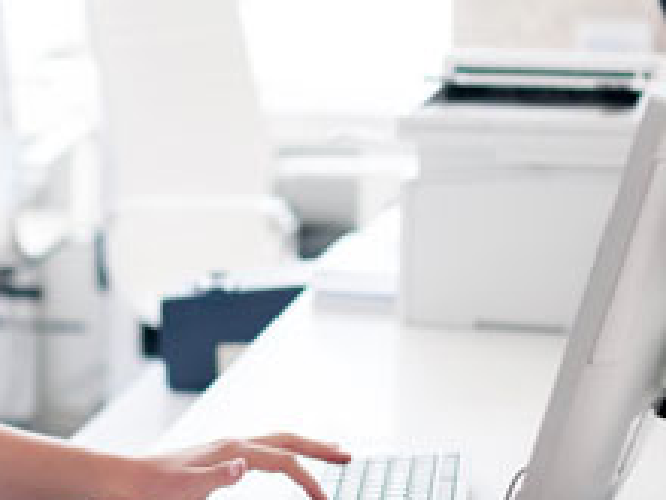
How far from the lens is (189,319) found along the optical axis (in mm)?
2396

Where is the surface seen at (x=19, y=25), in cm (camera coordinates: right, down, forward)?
(-74, -53, 445)

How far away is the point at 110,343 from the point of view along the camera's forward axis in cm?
424

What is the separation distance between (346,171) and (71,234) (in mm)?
635

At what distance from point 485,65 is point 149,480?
90 centimetres

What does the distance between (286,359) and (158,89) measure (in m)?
1.75

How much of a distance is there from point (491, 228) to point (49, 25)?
2.65 metres

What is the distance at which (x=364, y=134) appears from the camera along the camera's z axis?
3903mm

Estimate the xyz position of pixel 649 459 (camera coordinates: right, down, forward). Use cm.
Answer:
(29, 20, 182)

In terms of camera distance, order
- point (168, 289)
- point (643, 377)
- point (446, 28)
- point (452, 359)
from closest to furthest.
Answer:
point (643, 377) → point (452, 359) → point (168, 289) → point (446, 28)

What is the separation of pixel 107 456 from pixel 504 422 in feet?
1.49

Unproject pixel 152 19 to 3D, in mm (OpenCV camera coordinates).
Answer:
(-362, -465, 3808)

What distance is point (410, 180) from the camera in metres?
2.27

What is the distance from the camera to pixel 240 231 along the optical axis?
3.76 metres

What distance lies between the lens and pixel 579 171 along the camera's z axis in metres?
2.22

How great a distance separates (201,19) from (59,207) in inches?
22.7

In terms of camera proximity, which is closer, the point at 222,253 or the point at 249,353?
the point at 249,353

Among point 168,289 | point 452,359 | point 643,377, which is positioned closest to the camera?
point 643,377

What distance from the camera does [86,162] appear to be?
4175 millimetres

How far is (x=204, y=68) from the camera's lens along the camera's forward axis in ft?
12.7

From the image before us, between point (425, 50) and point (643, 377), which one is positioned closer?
point (643, 377)

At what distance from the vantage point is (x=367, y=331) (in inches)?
89.7

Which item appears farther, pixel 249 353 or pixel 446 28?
pixel 446 28
